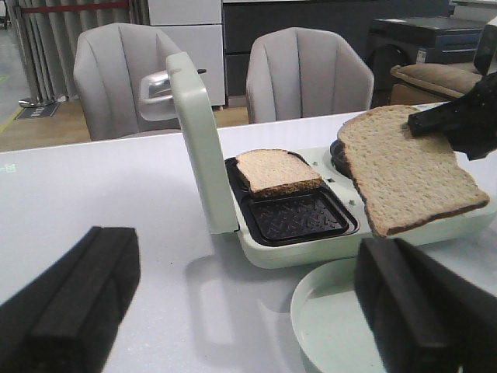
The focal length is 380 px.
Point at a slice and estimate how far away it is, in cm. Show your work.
Pixel: (411, 183)
Edge pixels: (354, 184), (451, 149)
Span in the image = √((451 - 354)² + (184 - 149)²) = 103 px
Physical span ≈ 10.1 cm
Distance from the camera = focal length · physical span / span in the image = 380 · 10.1 / 103 = 37.3 cm
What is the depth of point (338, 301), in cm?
42.8
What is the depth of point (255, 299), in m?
0.439
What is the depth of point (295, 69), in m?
1.441
